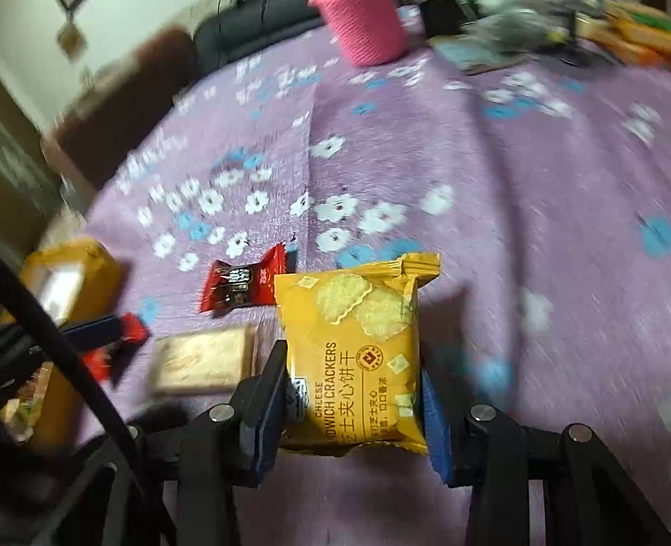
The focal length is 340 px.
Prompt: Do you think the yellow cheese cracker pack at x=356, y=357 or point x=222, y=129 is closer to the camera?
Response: The yellow cheese cracker pack at x=356, y=357

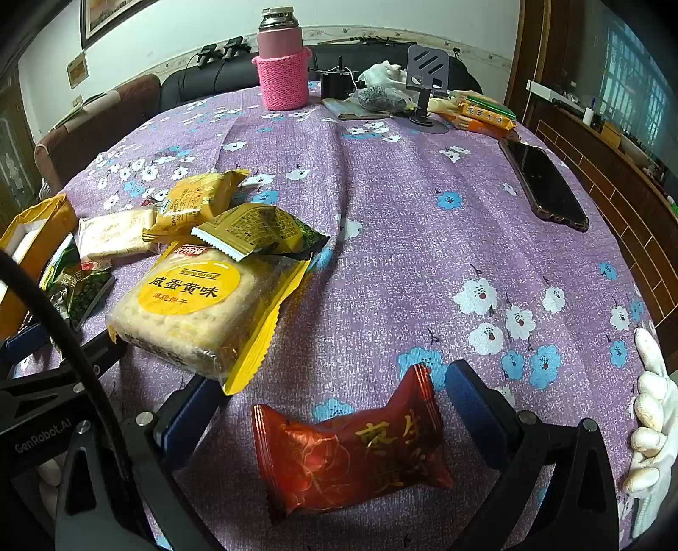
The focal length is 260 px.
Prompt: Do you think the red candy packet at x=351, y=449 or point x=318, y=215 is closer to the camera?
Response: The red candy packet at x=351, y=449

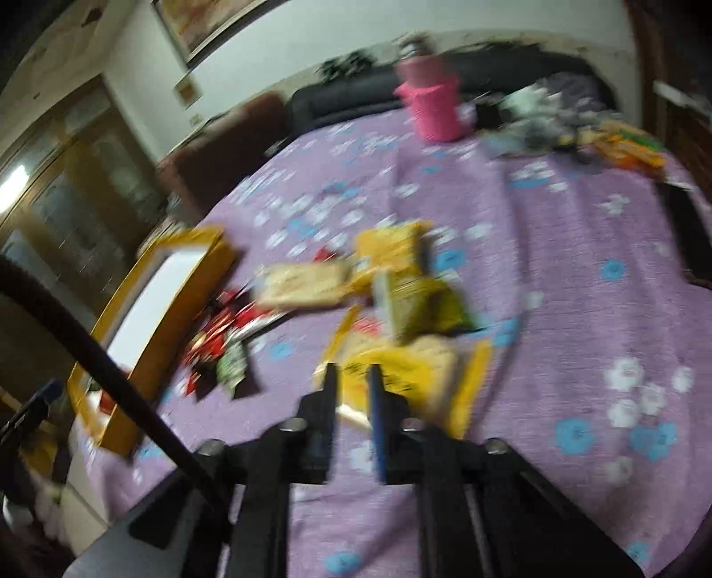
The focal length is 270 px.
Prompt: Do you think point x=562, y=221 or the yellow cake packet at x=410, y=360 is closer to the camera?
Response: The yellow cake packet at x=410, y=360

